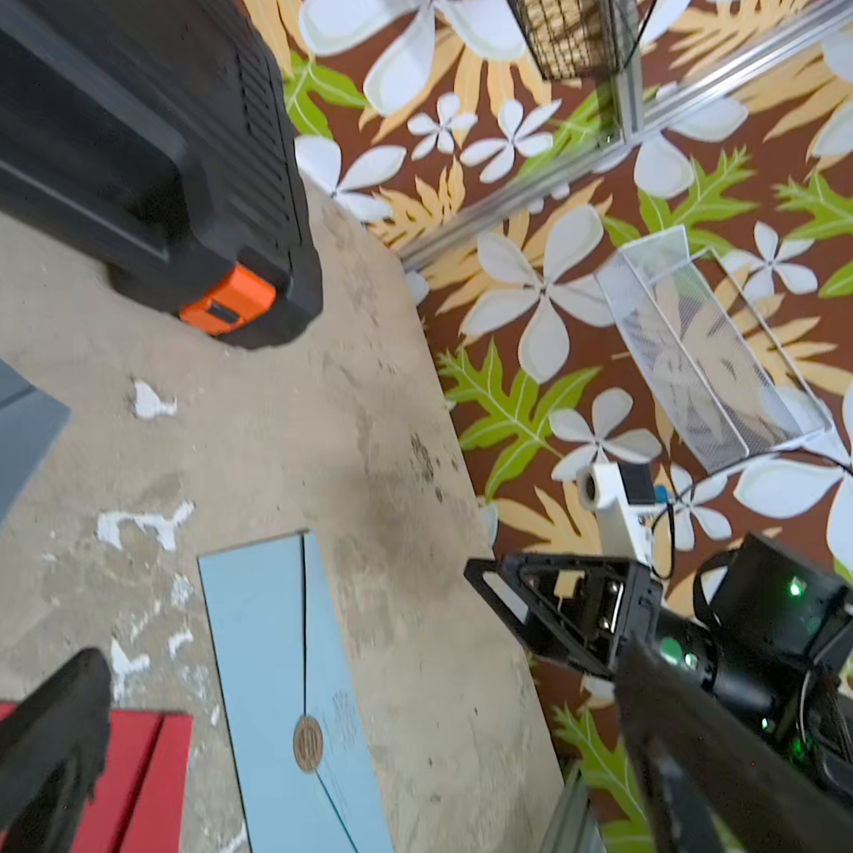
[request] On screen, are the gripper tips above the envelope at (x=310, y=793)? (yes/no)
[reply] yes
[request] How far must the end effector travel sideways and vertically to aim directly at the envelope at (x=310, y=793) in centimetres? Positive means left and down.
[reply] [3.4, 24.1]
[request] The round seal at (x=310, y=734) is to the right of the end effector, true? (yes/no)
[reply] no
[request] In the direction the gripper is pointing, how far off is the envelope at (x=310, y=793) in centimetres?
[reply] 10.4
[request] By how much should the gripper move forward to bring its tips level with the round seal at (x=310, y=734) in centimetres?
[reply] 12.8
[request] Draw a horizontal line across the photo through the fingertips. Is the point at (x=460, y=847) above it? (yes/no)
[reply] no
